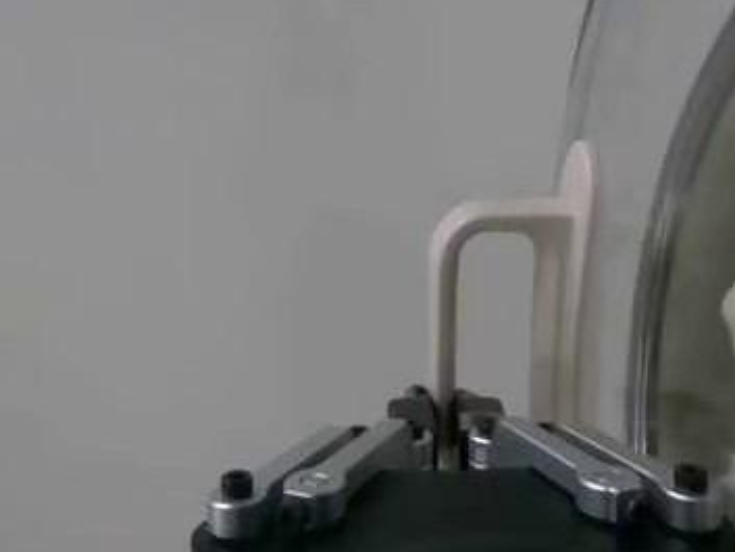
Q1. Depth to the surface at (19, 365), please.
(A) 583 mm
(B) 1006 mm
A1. (A) 583 mm

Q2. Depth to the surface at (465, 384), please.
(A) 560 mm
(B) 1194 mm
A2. (A) 560 mm

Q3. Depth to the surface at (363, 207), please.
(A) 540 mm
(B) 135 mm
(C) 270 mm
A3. (A) 540 mm

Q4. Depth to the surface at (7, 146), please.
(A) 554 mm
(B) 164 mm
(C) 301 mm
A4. (A) 554 mm

